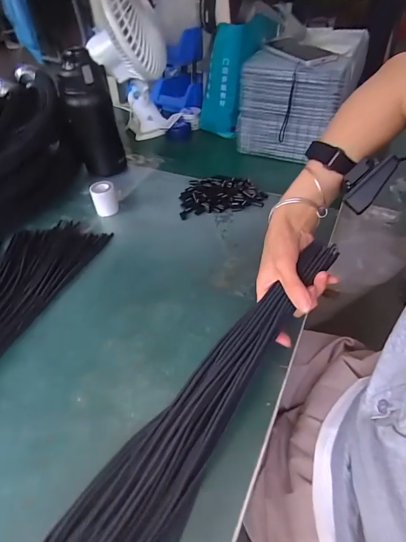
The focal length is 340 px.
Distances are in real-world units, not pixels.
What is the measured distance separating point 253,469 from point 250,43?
0.80 meters

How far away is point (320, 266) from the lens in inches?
15.54

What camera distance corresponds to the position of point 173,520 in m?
0.30

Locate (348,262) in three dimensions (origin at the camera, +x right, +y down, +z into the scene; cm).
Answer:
(37.9, -2.3, 87.8)

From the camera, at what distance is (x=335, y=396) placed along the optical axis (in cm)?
46.6

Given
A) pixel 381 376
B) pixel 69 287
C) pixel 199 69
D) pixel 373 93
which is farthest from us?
pixel 199 69

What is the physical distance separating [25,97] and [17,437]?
2.333ft

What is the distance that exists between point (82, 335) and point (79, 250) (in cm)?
18.8

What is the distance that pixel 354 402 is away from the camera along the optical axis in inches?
17.02

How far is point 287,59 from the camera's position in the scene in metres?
0.65

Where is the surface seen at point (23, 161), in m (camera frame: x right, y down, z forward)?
(-0.356, -0.217, 0.667)

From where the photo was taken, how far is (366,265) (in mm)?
881

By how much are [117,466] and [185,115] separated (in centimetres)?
85.7

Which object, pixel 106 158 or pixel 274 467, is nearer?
pixel 274 467

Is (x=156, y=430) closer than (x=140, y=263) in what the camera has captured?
Yes

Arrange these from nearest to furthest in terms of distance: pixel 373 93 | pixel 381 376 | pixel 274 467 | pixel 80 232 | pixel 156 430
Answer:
pixel 381 376 → pixel 156 430 → pixel 373 93 → pixel 274 467 → pixel 80 232

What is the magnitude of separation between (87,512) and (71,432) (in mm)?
87

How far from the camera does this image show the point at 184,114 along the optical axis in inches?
36.38

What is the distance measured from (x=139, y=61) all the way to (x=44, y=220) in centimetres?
40.2

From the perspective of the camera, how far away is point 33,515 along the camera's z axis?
0.31 meters

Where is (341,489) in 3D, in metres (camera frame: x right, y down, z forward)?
(0.151, 0.238, 0.367)

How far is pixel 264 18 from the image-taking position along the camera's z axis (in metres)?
0.71

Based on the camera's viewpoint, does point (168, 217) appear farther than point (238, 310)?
Yes
